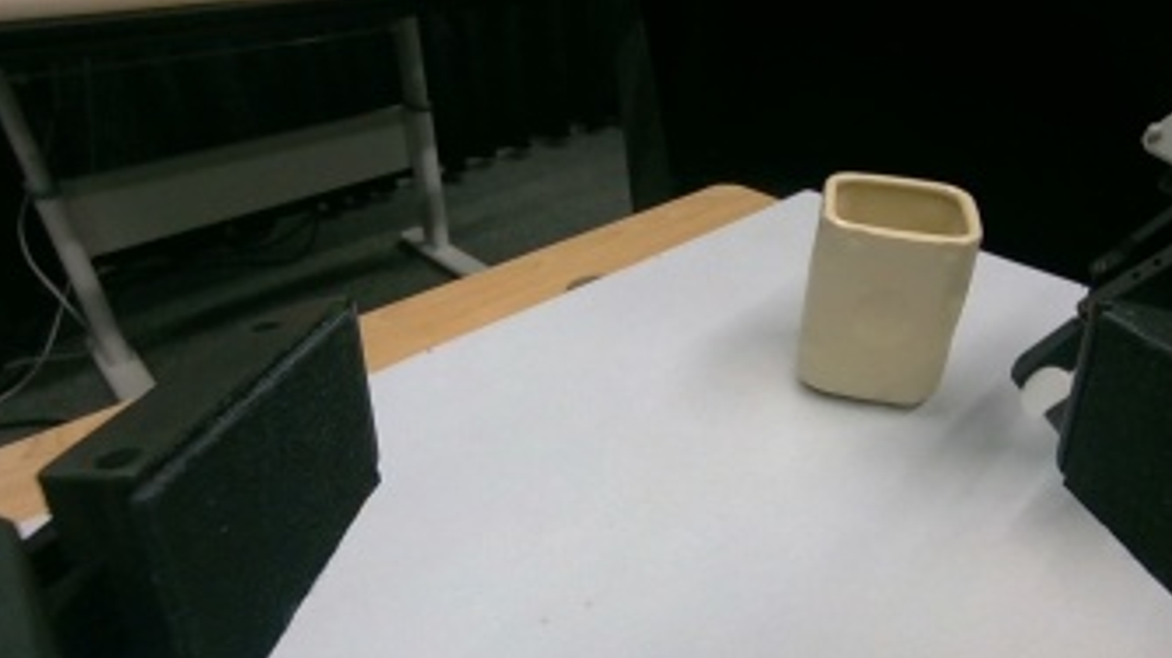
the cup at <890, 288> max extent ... 12.9 centimeters
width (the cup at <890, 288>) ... 7.8 centimeters
